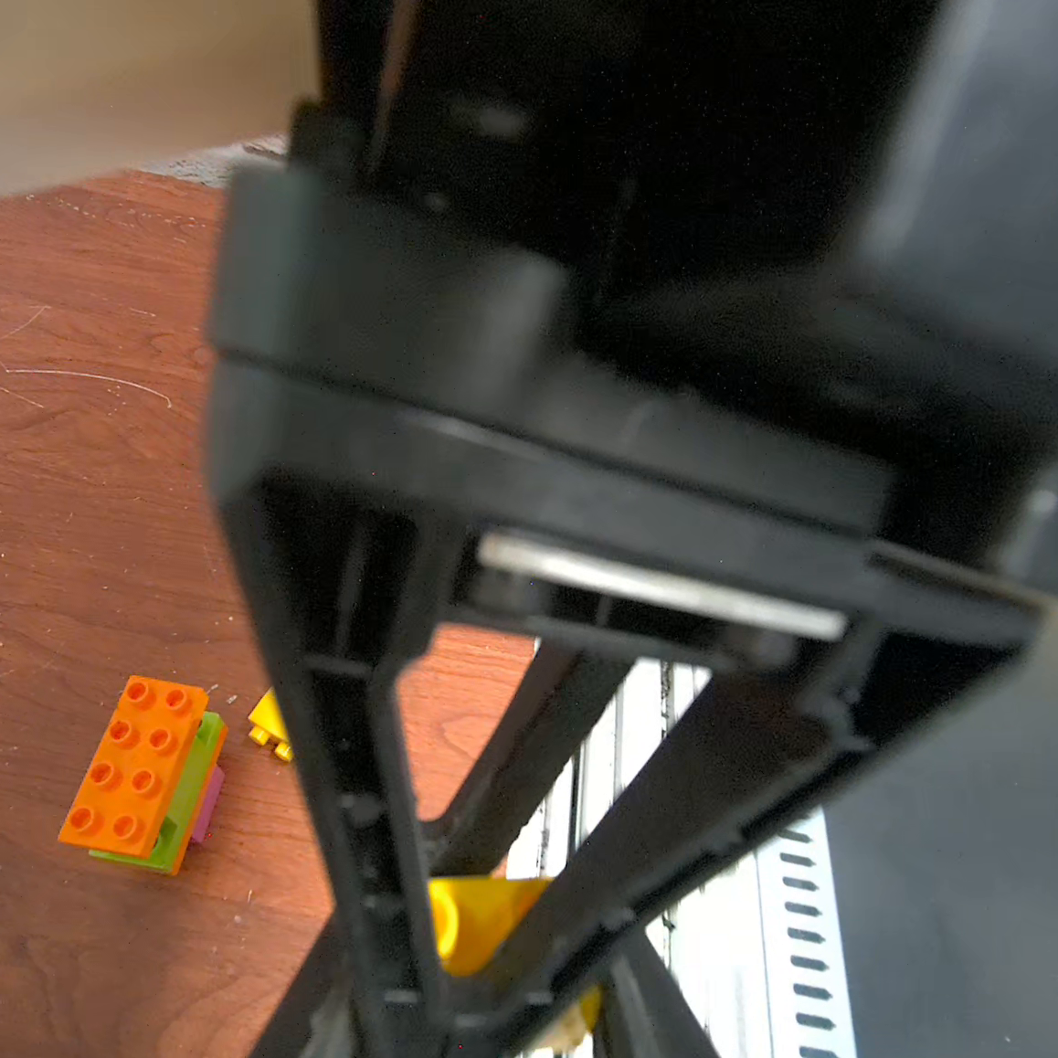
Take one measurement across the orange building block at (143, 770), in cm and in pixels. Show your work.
Actual size ≈ 3.4 cm
Opposite edges: (95, 751), (176, 783)
Size in pixels = √((176 − 95)² + (783 − 751)²) = 87 px
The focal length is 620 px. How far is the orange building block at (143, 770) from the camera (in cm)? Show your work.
Depth = focal length × actual size ÷ size in pixels = 620 × 3.4 ÷ 87 = 24.2 cm
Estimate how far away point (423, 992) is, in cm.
7.0
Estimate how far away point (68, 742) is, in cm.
30.8
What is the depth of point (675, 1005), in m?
0.069
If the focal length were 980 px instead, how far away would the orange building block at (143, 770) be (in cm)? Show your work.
Depth = focal length × actual size ÷ size in pixels = 980 × 3.4 ÷ 87 = 38.3 cm
